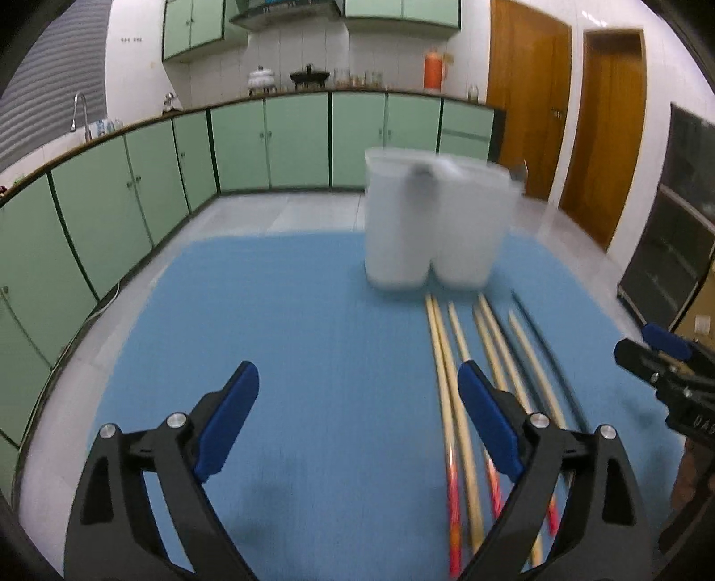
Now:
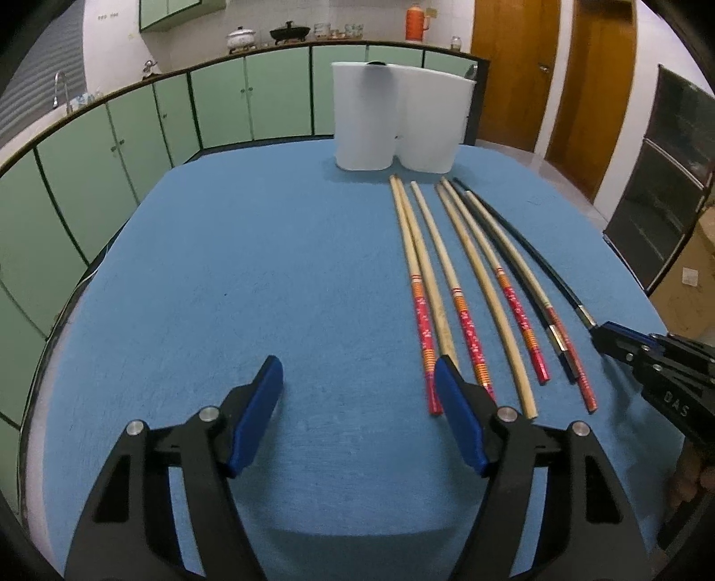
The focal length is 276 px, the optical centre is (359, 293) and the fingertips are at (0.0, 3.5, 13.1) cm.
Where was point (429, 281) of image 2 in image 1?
[464, 449]
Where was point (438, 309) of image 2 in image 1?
[471, 482]
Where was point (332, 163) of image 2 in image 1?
[361, 272]
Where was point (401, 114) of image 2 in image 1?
[440, 227]
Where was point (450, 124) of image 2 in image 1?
[488, 235]
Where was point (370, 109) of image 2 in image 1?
[408, 224]
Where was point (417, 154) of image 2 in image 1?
[453, 266]
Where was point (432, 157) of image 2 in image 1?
[469, 269]
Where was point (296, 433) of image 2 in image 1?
out of view
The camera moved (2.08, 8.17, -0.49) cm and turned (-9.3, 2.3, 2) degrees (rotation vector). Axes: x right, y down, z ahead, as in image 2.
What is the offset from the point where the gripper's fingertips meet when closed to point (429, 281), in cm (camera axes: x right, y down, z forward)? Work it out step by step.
Match in image 1: (464, 449)
Lens distortion: too large to triangulate
Depth by eye ≈ 17.2 cm
Right of the camera = (x − centre x) × depth / focal length = (429 − 359) × 17.2 / 276 = 4.4 cm
Down from the camera = (y − centre y) × depth / focal length = (281 − 293) × 17.2 / 276 = -0.7 cm
Offset = (right, down, depth) − fingertips = (4.4, -0.7, 17.2) − (0.0, 3.5, 13.1) = (4.4, -4.2, 4.1) cm
Would the fingertips close on that exact spot? no
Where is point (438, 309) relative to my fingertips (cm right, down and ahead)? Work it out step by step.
Match in image 1: (471, 482)
Lens distortion: too large to triangulate
Depth by eye ≈ 15.7 cm
Right of the camera ≈ 4.7 cm
Down from the camera ≈ 0.9 cm
Offset = (right, down, depth) − fingertips = (4.7, 0.9, 15.7) − (0.0, 3.5, 13.1) = (4.7, -2.6, 2.6) cm
Would the fingertips close on that exact spot? no
